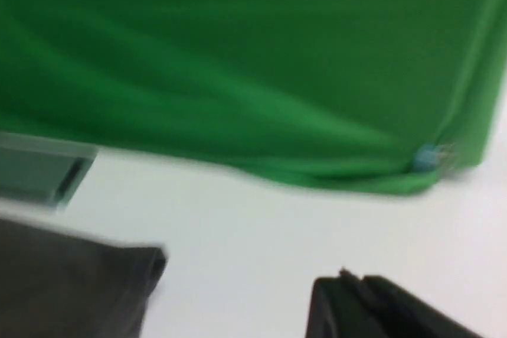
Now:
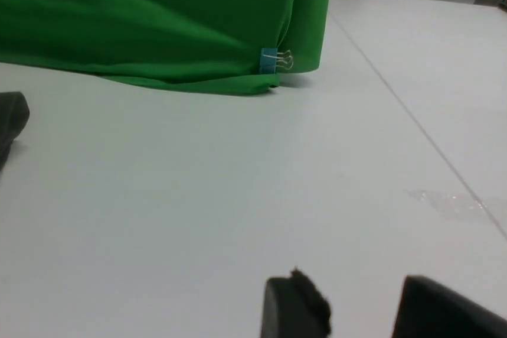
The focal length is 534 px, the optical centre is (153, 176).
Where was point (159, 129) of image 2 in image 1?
[303, 258]
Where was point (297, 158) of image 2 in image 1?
[463, 307]
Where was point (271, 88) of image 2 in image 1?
[431, 184]
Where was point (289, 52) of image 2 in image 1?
[453, 147]
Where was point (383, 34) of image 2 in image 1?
out of view
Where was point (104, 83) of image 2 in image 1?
[242, 182]
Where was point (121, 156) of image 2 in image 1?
[263, 304]
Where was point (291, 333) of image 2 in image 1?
on the gripper
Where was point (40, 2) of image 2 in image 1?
[177, 101]
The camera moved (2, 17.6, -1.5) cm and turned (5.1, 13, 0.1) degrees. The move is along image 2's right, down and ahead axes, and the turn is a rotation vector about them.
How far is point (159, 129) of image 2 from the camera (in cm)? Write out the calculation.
Match in image 1: (303, 258)
Lens distortion: small
Without the rotation = (303, 258) rotated by (-5.1, -13, -0.1) degrees = (180, 304)
Parallax in y = 304 - 129 = 175 px
Pixels from centre = 304 - 176 = 128 px
Depth = (focal length · move down - pixels from centre · move ahead) / parallax = (534 · 17.6 - 128 · (-1.5)) / 175 = (9398.4 - (-192)) / 175 = 9590.4 / 175 = 54.8 cm
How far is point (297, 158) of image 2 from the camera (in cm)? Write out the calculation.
Match in image 1: (463, 307)
Lens distortion: small
Without the rotation = (463, 307) rotated by (-5.1, -13, -0.1) degrees = (323, 343)
Parallax in y = 343 - 158 = 185 px
Pixels from centre = 343 - 176 = 167 px
Depth = (focal length · move down - pixels from centre · move ahead) / parallax = (534 · 17.6 - 167 · (-1.5)) / 185 = (9398.4 - (-250.5)) / 185 = 9648.9 / 185 = 52.2 cm
